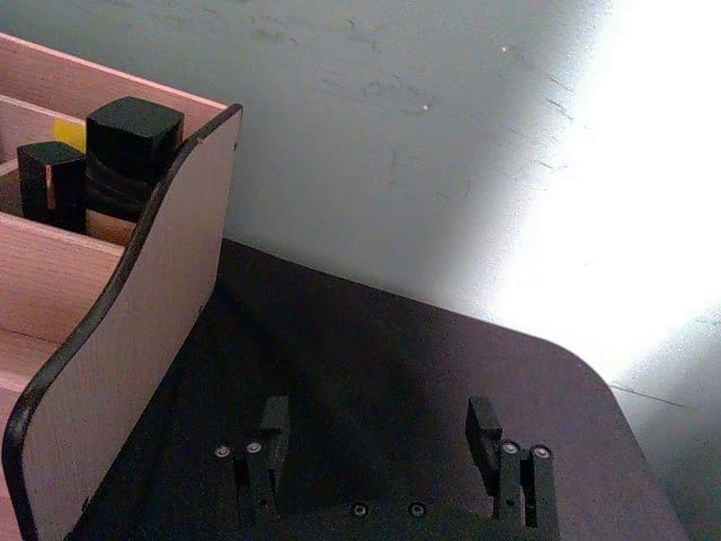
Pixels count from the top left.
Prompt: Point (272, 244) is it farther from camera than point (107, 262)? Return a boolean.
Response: true

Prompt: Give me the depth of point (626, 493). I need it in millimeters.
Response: Looks like 283 millimetres.

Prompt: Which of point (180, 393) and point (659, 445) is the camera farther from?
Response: Farther: point (659, 445)

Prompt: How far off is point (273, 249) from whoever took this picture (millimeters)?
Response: About 395 millimetres.

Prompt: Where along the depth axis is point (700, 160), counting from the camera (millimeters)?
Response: 319 millimetres.

